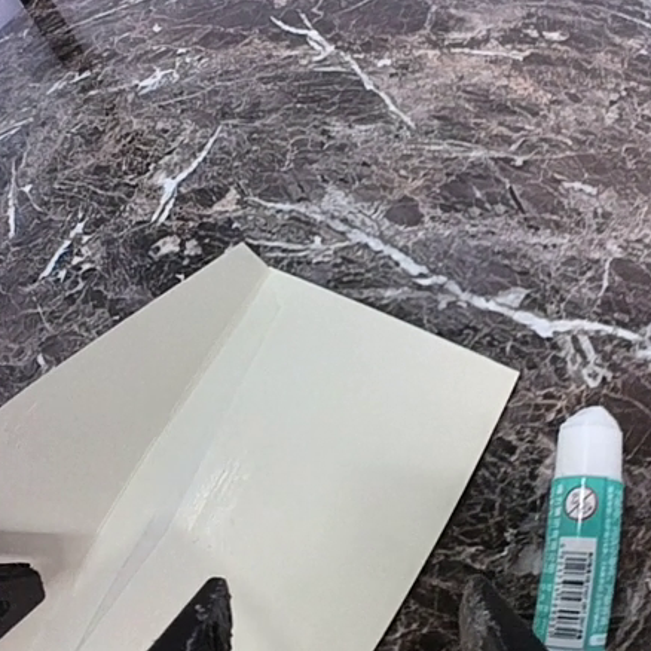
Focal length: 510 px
In the wrist camera view, aligning the jaws with the small white cap near [590, 434] takes a move of 2.9 inches right and 0.1 inches up.
Measured along the approach axis, the fingertips are short of the envelope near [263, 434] by 3.4 inches.
The TCP must translate sideways to align with the green-and-white glue stick, by 2.7 inches right.
The lateral shift required before the jaws line up with the envelope is 1.2 inches left.
